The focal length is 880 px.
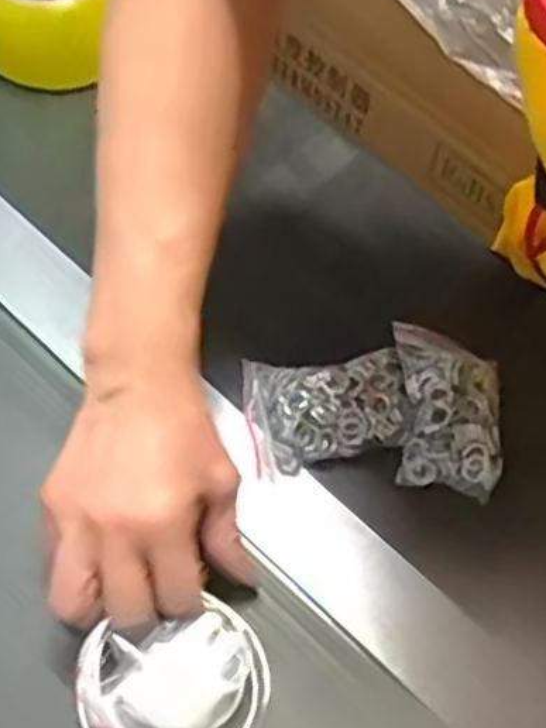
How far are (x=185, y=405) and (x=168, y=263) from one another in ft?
0.20

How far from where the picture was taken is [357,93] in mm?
735

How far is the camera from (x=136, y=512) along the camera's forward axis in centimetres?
36.9

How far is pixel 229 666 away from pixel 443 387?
7.46 inches

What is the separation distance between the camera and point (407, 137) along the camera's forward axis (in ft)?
2.37

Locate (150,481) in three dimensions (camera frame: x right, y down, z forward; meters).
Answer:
(-0.053, 0.051, 0.374)

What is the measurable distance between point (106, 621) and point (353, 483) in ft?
0.60

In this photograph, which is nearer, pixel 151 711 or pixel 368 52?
pixel 151 711

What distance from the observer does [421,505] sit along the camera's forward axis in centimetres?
50.2

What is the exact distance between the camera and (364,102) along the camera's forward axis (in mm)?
735

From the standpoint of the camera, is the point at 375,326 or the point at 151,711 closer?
the point at 151,711

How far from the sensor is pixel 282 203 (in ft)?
1.84

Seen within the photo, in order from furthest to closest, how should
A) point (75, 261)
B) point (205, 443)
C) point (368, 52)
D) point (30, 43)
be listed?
point (368, 52) > point (30, 43) > point (75, 261) > point (205, 443)

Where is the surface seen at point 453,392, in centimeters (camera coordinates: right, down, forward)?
(9.4, 1.6, 46.5)

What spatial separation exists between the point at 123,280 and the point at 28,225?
143 mm

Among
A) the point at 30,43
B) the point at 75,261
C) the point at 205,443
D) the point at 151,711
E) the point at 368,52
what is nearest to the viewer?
the point at 151,711

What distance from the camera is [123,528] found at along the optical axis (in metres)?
0.37

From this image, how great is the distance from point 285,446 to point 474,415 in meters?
0.10

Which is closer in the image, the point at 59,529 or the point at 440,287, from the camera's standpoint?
the point at 59,529

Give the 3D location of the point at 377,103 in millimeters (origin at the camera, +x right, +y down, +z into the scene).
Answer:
(81, -198, 732)

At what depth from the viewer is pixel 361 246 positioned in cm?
55.7

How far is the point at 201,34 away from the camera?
39.3cm

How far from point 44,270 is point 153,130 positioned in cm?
17.2
